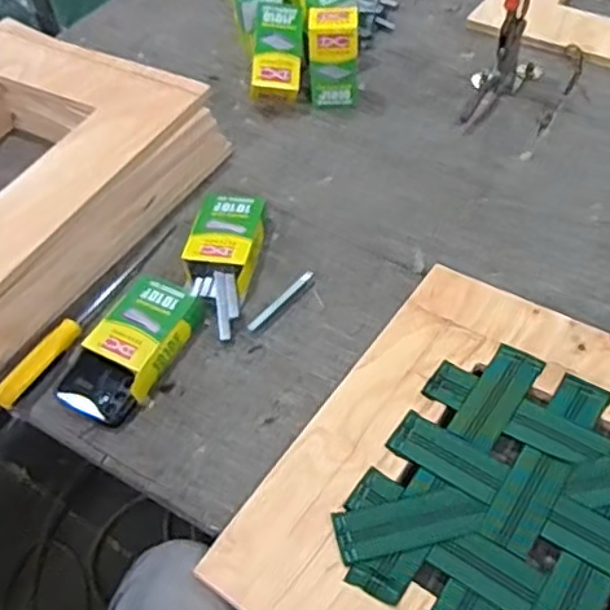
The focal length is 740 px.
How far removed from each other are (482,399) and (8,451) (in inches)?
36.91

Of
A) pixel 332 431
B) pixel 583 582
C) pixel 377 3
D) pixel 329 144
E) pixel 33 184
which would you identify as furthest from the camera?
pixel 377 3

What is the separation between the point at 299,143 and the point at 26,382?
1.561ft

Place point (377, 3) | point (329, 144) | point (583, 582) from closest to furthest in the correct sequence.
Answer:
point (583, 582) < point (329, 144) < point (377, 3)

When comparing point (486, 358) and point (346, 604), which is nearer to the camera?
point (346, 604)

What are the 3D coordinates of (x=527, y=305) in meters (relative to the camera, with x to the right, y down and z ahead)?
(0.232, 0.000, 0.774)

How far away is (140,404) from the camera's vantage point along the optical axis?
0.749 metres

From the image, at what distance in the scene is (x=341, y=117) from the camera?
3.388ft

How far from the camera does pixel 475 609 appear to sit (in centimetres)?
58.5

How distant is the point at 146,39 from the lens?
1190 mm

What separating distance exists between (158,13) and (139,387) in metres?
0.747

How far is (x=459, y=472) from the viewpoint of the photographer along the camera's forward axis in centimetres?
66.4

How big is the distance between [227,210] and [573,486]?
1.573 feet

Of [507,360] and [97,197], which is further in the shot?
[97,197]

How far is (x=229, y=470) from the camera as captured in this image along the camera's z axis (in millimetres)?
701

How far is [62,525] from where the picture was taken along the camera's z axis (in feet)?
4.031

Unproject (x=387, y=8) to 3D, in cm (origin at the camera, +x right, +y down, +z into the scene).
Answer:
(12.9, -46.2, 117.3)

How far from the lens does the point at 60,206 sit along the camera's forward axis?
2.693 feet

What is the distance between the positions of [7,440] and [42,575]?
0.259 metres

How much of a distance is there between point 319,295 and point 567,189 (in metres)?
0.346

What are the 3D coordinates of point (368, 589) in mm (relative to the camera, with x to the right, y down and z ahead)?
(52, 233, 601)

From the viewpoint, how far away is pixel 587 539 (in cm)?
61.4

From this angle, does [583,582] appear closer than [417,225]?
Yes
